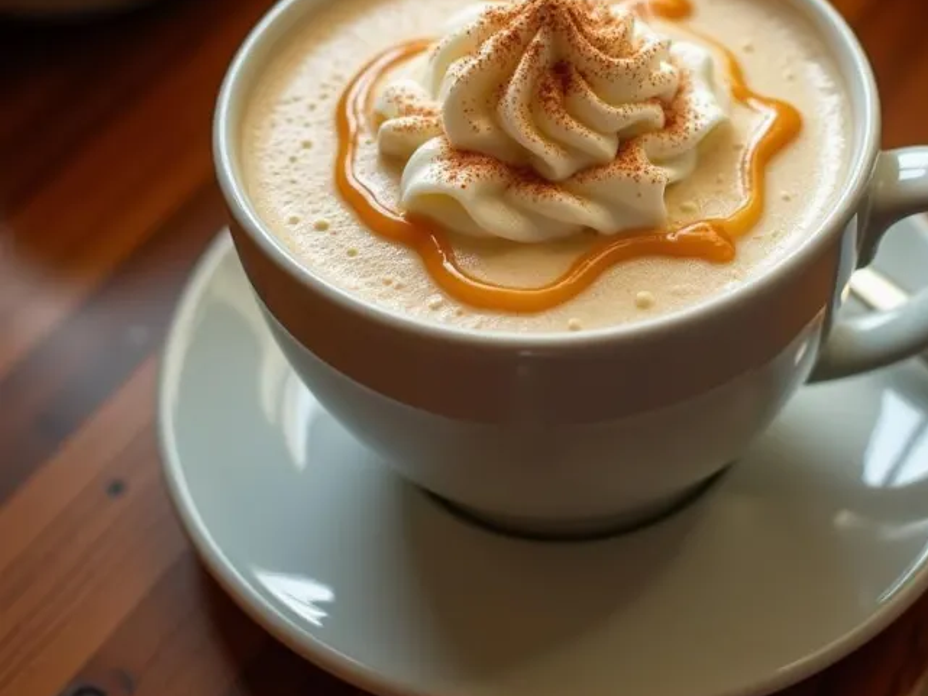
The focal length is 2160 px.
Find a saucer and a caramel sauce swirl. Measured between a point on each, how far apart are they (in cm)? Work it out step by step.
Saucer: pixel (565, 601), depth ≈ 36.9 cm
Caramel sauce swirl: pixel (595, 255), depth ≈ 34.6 cm
Offset across the image ≈ 5.9 cm
Depth offset = 36.9 - 34.6 = 2.3 cm
Total distance = sqrt(offset across the image^2 + depth offset^2) = sqrt(5.9^2 + 2.3^2) = 6.3 cm
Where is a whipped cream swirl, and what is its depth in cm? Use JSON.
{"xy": [547, 119], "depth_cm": 36.1}
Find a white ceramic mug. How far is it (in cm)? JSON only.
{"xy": [631, 376], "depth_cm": 33.1}
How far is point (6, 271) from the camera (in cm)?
45.5
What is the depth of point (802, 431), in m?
0.398
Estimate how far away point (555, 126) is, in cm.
36.1
